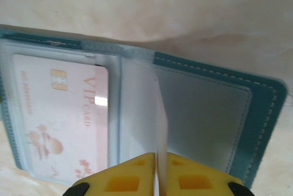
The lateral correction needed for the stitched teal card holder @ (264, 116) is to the right.
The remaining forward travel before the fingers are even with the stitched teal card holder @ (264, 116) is 0.7 in.
